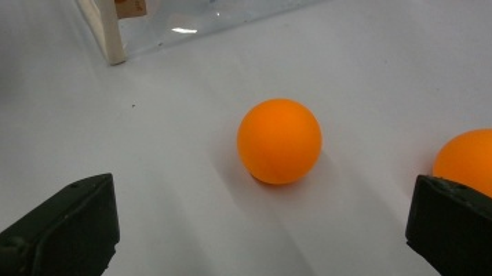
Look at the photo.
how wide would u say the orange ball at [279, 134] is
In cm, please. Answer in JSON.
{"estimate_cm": 3.8}

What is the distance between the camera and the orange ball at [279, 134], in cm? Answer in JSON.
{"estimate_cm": 12.6}

